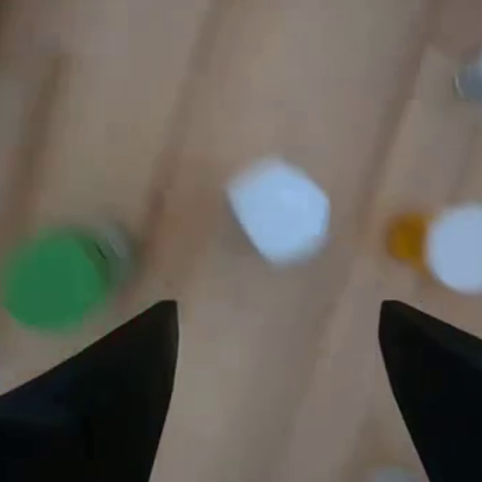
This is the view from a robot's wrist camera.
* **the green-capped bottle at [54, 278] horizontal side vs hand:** left
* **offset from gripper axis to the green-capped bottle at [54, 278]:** 9 cm left and 3 cm down
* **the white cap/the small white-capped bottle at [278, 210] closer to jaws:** the small white-capped bottle
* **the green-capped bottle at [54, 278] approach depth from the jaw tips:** 9 cm
